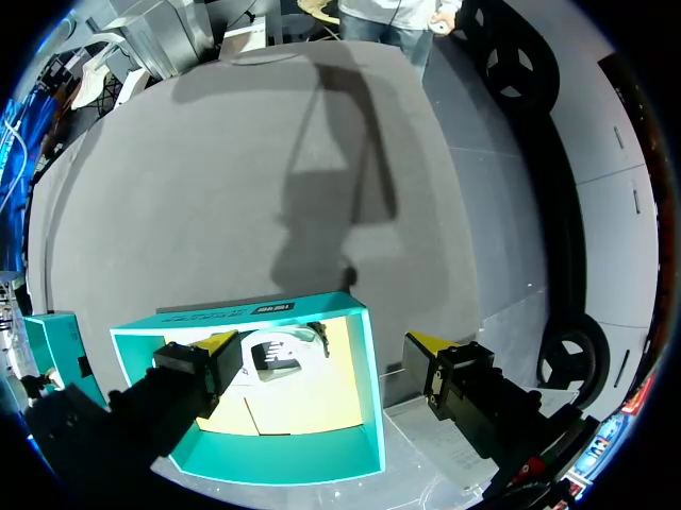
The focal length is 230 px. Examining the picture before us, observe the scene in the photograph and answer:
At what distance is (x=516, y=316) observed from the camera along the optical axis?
4.252 ft

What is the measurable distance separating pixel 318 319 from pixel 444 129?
161.9cm

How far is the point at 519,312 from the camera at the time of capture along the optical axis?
4.267 ft

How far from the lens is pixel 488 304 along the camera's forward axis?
49.65 inches

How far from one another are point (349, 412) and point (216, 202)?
1.517 ft

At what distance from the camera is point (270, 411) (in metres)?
0.339

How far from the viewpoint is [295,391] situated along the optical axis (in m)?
0.348

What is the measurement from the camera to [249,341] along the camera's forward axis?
26.8 centimetres

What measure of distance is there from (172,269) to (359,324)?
34.2cm

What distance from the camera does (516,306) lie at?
1297 millimetres

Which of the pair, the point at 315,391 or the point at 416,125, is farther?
the point at 416,125

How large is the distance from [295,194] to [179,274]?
0.259 m

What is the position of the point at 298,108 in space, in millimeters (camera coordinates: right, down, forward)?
(-69, -289, 377)

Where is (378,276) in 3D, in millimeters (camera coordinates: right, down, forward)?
(77, 38, 379)

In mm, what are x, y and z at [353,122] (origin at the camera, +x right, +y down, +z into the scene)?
(41, -259, 387)

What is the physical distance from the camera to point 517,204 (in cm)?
132.4

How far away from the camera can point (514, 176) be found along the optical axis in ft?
4.372

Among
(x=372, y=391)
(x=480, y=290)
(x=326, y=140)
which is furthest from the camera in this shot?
(x=480, y=290)

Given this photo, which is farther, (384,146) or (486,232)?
(486,232)

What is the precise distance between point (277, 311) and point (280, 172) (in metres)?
0.239

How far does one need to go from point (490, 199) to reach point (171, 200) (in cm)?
173.7

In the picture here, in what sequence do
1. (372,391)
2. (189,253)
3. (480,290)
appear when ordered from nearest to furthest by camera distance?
1. (372,391)
2. (189,253)
3. (480,290)

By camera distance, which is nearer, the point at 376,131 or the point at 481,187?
the point at 376,131
